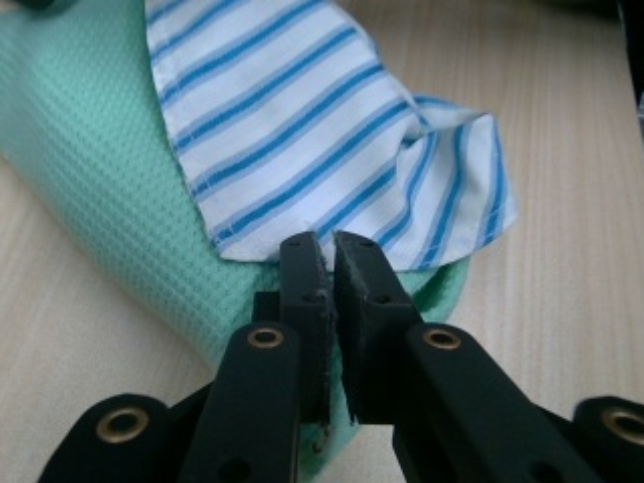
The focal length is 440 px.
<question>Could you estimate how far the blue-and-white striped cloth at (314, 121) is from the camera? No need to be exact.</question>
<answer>roughly 110 mm</answer>
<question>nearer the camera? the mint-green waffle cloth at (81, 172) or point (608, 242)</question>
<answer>the mint-green waffle cloth at (81, 172)</answer>
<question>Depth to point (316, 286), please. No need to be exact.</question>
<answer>roughly 81 mm</answer>
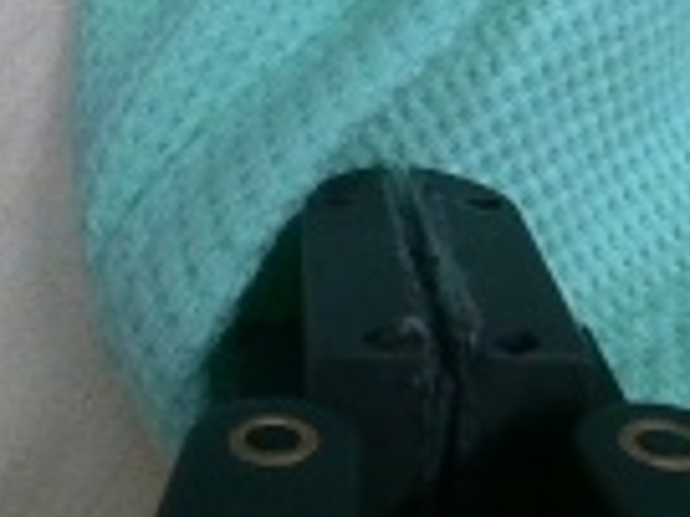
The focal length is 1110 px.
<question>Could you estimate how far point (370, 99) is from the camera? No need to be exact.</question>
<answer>roughly 94 mm</answer>
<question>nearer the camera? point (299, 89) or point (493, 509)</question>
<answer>point (493, 509)</answer>
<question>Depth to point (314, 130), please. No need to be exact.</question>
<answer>roughly 93 mm</answer>
